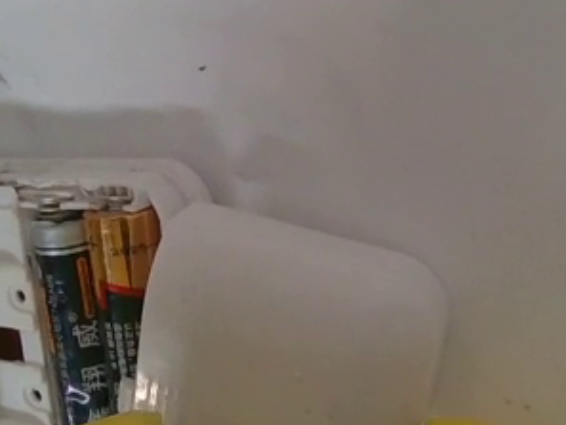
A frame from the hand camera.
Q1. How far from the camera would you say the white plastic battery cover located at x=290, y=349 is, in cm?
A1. 9.3cm

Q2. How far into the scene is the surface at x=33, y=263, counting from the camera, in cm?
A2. 11.0cm

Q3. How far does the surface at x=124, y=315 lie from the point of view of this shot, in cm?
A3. 10.5cm

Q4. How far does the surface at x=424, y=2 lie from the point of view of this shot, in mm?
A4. 88mm

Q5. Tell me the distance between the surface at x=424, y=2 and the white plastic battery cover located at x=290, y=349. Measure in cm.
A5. 4.5cm

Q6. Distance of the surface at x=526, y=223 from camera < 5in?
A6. yes

